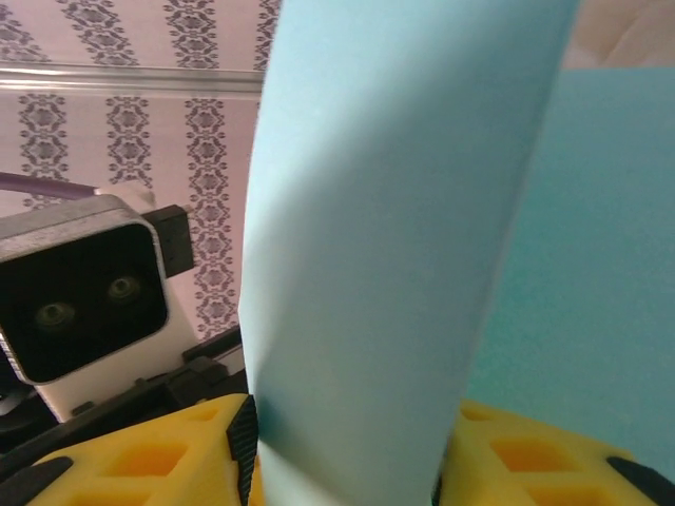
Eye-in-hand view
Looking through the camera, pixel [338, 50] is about 62 mm away.
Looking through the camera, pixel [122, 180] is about 737 mm away.
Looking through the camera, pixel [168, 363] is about 158 mm away.
